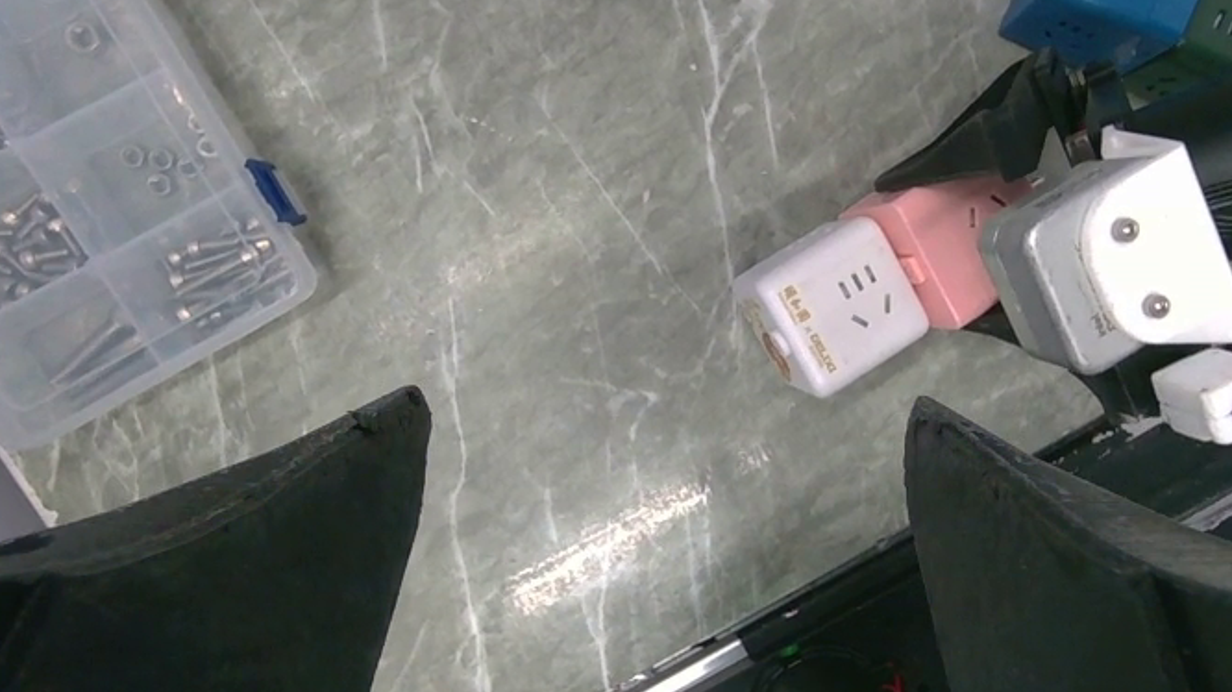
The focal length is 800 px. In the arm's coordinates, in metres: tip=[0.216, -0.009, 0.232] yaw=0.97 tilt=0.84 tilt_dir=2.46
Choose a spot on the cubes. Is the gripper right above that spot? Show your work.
Cubes: at (833, 309)
Going straight down, the gripper lands at: (640, 329)
Error right in the image ≈ 0.076 m
Error up in the image ≈ 0.012 m
Image right, in the arm's axes = (cos(yaw), sin(yaw)) = (cos(0.97), sin(0.97)) = (0.565, 0.825)
Image up, in the arm's axes = (-sin(yaw), cos(yaw)) = (-0.825, 0.565)
Move = error right × image right + error up × image up = 0.076 × (0.565, 0.825) + 0.012 × (-0.825, 0.565) = (0.033, 0.069) m
New position = tip + move = (0.216, -0.009) + (0.033, 0.069) = (0.249, 0.060) m
Distance to move = √(0.033² + 0.069²) = 0.076 m
Lined up (within 0.02 m)? 0.076 ≥ 0.02, so no
